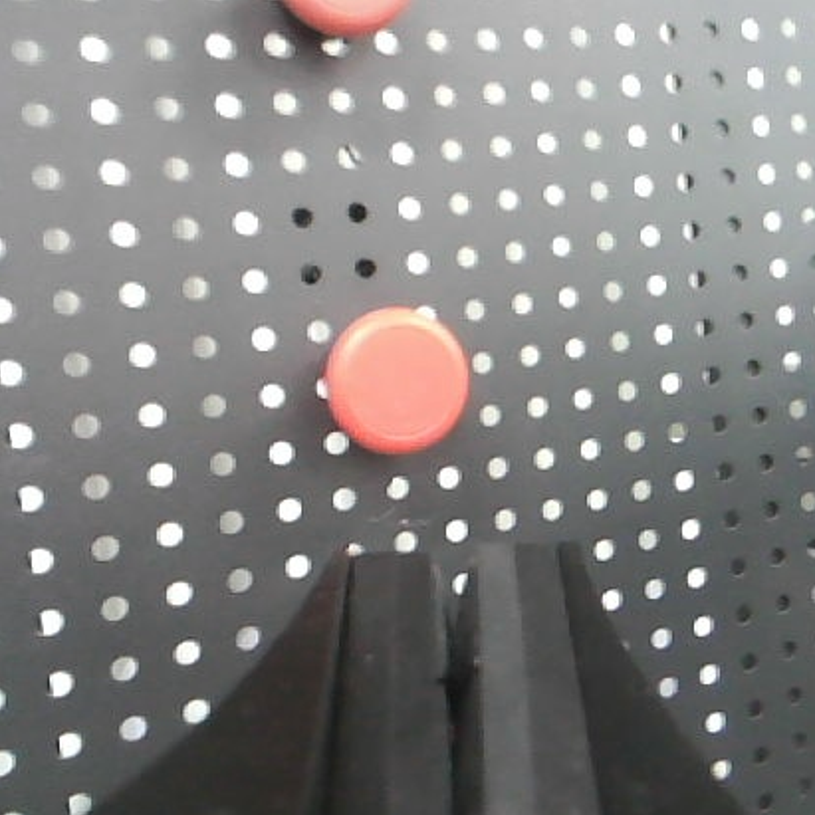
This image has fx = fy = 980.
<question>Could you tell me the width of the red button seen at 397,373, in centimetres? Answer in JSON.</question>
<answer>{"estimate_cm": 4}</answer>
<question>Say the depth of the red button seen at 397,373. Give it in centimetres. Answer in JSON.</question>
<answer>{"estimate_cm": 26}</answer>
